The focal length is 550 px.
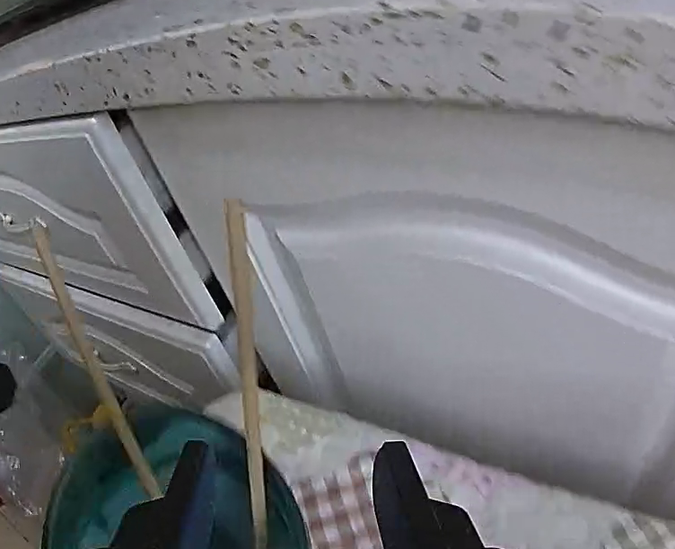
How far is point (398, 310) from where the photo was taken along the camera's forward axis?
355 millimetres

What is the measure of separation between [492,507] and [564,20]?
0.256 metres

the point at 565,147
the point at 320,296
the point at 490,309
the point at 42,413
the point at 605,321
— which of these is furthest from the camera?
the point at 42,413

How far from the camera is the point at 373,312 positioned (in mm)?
369

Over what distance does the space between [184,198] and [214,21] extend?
16.5cm

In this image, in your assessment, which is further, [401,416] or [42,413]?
[42,413]

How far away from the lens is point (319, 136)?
0.274 metres

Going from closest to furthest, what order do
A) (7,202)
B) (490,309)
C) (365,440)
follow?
(490,309), (365,440), (7,202)

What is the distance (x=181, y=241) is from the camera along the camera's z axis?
1.371 ft

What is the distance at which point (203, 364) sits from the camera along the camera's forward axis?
0.492 metres

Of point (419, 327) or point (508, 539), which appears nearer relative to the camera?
point (508, 539)

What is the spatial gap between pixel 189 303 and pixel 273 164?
0.185m

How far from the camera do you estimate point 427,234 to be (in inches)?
11.66

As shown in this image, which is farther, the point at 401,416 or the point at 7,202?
the point at 7,202

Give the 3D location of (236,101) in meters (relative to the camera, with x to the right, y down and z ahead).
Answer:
(-0.052, -0.092, 0.282)

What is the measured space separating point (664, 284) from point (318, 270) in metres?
0.217

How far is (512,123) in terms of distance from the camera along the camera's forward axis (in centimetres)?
21.4

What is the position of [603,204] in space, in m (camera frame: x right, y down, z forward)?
(0.116, -0.032, 0.221)

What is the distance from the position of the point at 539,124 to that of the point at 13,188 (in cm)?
47.0

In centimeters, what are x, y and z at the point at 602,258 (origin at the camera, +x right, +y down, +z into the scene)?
(12.8, -1.0, 24.5)

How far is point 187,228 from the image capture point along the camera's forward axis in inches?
16.45

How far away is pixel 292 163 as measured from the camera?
301 mm

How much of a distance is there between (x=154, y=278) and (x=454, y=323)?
0.250 m
